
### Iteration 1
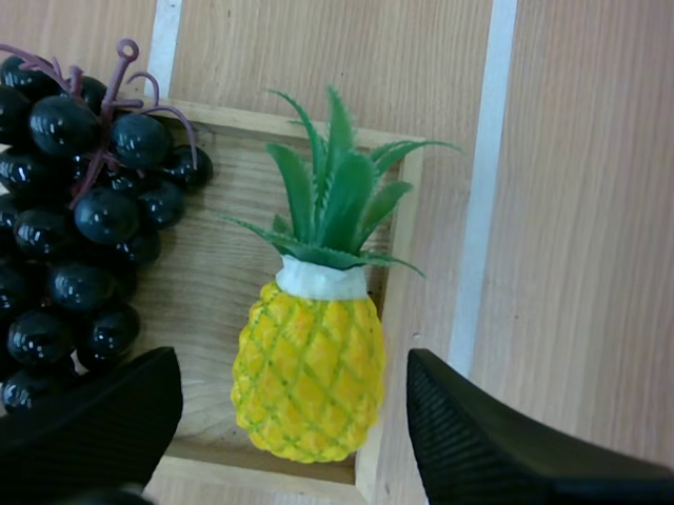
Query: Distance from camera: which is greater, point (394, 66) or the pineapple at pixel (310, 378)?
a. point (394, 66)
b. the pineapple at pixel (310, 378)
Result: a
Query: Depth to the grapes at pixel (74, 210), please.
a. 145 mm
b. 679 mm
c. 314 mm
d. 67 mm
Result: a
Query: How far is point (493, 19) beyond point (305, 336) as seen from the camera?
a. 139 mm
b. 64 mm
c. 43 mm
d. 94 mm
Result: b
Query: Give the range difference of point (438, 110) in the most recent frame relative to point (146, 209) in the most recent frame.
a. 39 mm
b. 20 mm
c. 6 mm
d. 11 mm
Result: a

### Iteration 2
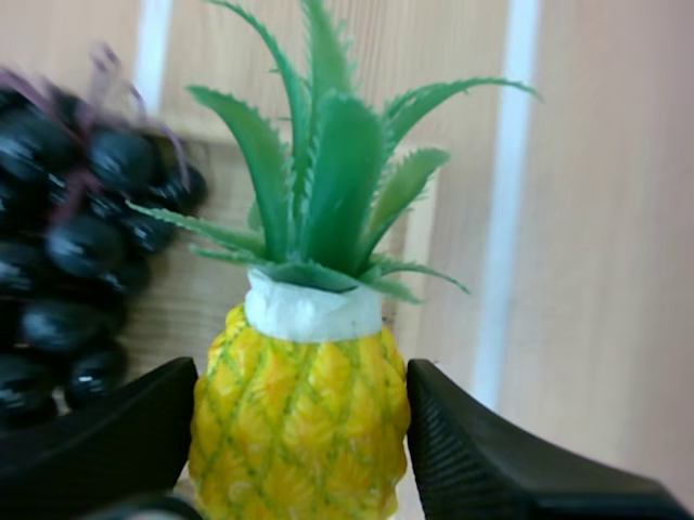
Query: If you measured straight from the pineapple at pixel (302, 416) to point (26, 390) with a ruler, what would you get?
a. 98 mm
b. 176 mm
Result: a

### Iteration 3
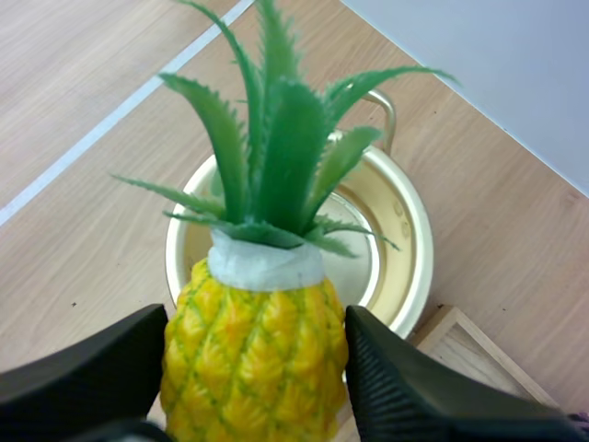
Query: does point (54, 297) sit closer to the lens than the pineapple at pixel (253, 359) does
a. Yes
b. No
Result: b

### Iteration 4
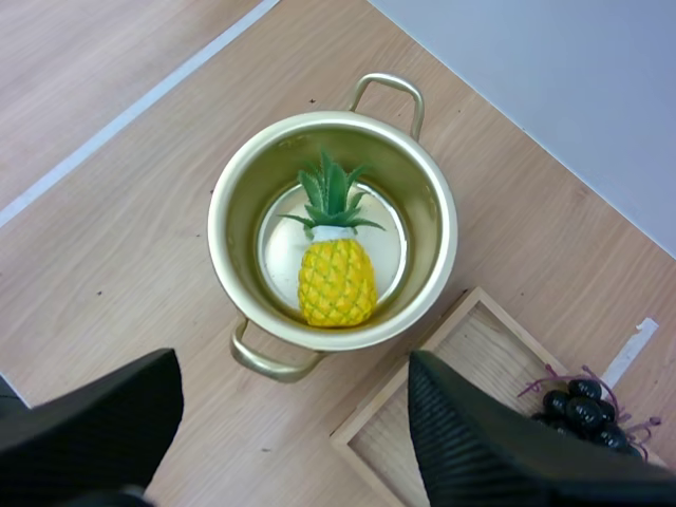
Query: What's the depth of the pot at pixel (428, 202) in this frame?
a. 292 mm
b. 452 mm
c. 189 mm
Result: a
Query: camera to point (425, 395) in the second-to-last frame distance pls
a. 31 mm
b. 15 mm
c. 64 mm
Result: c
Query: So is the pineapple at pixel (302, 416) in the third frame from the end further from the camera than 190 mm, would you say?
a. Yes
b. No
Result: b
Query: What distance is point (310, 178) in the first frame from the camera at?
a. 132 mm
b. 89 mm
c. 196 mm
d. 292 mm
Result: a
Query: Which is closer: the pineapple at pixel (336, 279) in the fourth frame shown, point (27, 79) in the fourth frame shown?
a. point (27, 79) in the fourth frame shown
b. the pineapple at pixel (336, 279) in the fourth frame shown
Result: b
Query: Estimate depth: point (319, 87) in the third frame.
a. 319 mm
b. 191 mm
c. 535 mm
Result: a
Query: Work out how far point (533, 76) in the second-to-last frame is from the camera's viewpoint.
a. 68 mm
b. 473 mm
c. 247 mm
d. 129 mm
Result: c
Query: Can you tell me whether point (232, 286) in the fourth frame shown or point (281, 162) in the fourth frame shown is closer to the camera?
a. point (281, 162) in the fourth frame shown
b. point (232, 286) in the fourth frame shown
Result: b
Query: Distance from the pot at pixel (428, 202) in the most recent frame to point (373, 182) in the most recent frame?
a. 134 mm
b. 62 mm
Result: b
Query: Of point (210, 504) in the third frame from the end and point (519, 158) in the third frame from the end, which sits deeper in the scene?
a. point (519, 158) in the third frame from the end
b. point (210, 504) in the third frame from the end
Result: a
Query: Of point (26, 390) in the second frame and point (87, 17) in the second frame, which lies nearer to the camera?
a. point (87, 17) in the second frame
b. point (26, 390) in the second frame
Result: b
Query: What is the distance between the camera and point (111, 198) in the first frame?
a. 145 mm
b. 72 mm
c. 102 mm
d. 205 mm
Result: a
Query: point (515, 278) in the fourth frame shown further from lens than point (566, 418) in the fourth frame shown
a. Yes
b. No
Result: a
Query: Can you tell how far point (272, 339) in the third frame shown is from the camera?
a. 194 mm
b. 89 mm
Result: b
